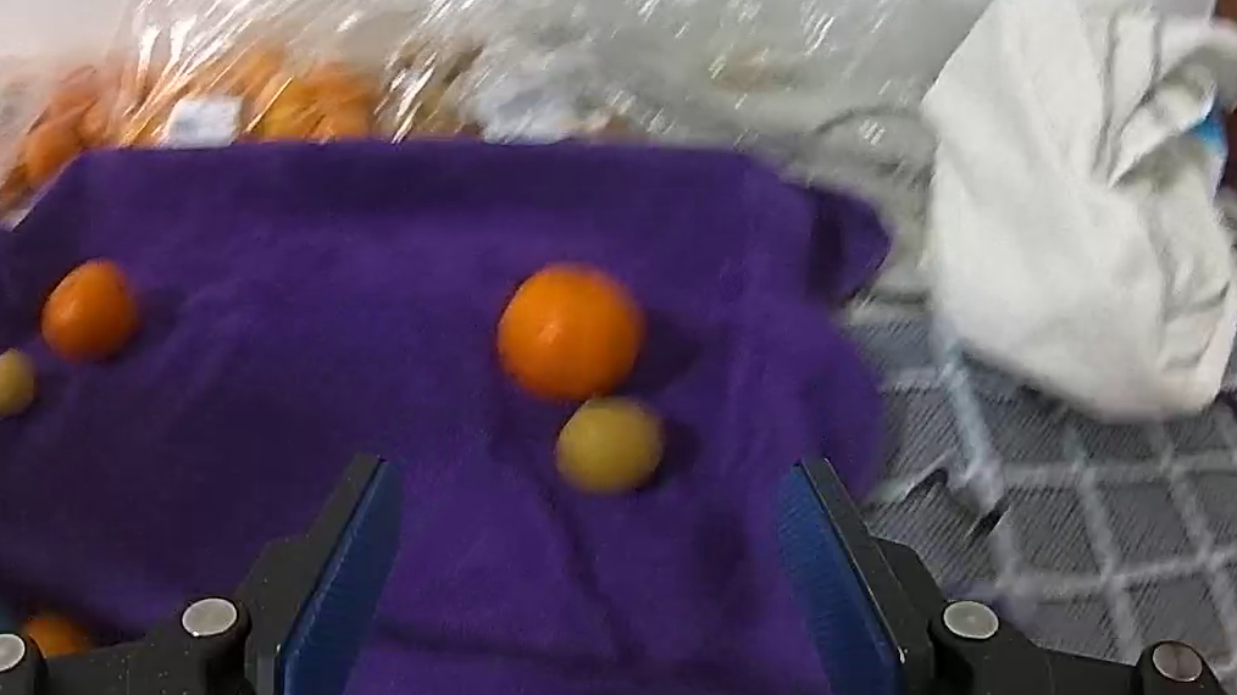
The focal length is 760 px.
Of the pair the orange located at x=571, y=326 and the purple towel, the one farther out is the purple towel.
A gripper closing on the orange located at x=571, y=326 needs an opening of about 4 cm.
Side to side, the width of the small yellow-green fruit located at x=611, y=441 is about 3 cm.
Seen from the camera, the small yellow-green fruit located at x=611, y=441 lies at a depth of 20 cm.
